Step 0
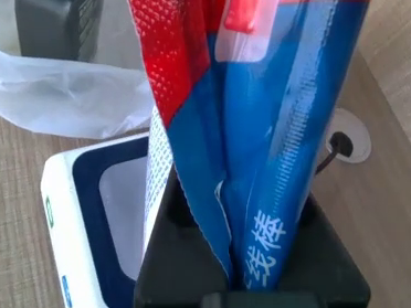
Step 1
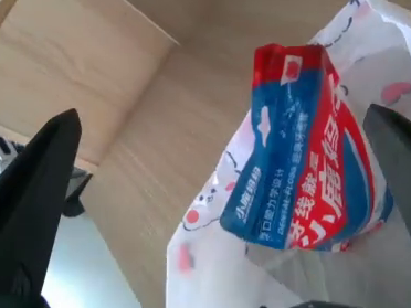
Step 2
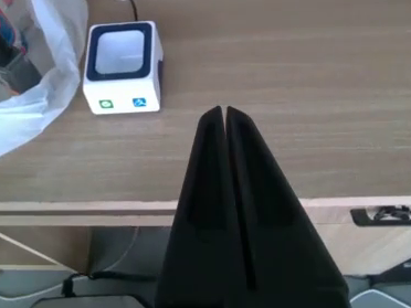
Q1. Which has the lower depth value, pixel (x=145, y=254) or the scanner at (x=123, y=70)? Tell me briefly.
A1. The scanner at (x=123, y=70), I think.

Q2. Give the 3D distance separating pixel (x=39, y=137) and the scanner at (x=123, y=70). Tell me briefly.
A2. That's roughly 5.8 inches.

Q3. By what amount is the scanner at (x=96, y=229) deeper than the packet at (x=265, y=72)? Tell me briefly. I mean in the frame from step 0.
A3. Roughly 4.2 inches.

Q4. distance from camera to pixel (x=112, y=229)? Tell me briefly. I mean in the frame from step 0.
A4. Depth: 6.7 inches.

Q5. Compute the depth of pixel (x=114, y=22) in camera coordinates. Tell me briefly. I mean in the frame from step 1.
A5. Close to 21.4 inches.

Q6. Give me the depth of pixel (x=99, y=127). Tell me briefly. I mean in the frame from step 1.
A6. Estimated at 24.8 inches.

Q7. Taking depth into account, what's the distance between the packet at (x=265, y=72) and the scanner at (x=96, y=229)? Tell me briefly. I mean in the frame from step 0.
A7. Around 5.2 inches, point to point.

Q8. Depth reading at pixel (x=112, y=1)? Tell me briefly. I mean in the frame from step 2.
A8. That's 23.6 inches.

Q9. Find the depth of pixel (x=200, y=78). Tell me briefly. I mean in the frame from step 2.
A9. I'd say 19.9 inches.

